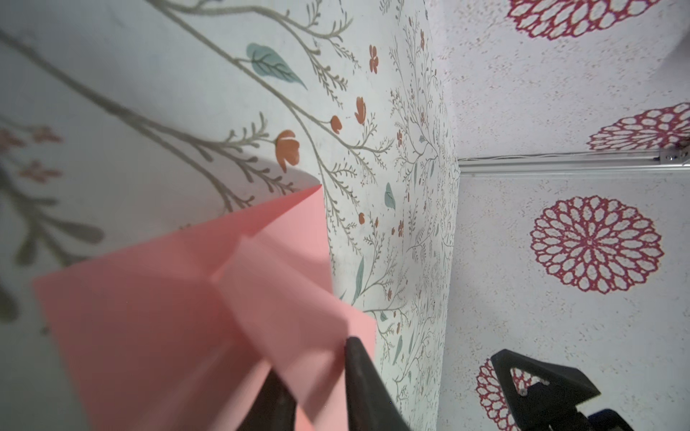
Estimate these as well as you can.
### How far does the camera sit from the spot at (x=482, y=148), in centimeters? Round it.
63 cm.

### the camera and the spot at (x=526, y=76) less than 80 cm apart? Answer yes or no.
Yes.

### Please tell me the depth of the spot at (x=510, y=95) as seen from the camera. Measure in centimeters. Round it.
44 cm.

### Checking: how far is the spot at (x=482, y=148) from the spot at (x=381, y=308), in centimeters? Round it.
60 cm.

